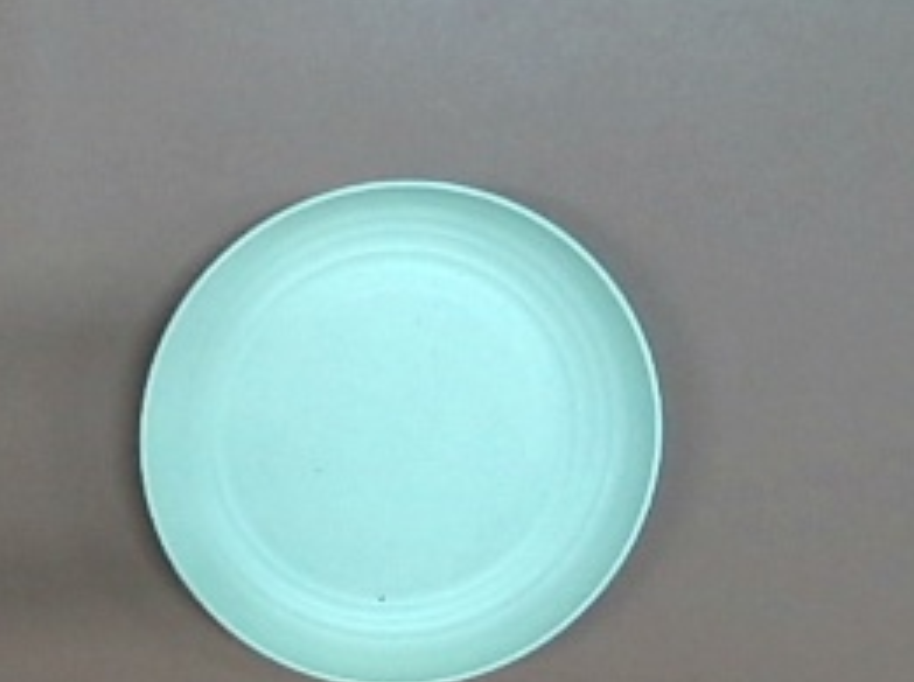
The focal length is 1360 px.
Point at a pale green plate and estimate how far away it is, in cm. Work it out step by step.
Location: (400, 410)
Endpoints: (141, 435), (660, 435)
Size in the image = 660 − 141 = 519 px
Physical size ≈ 22.6 cm
Depth = focal length × physical size / size in the image = 1360 × 22.6 / 519 = 59.2 cm
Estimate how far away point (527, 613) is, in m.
0.613
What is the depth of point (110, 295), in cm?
59.0
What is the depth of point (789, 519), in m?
0.617
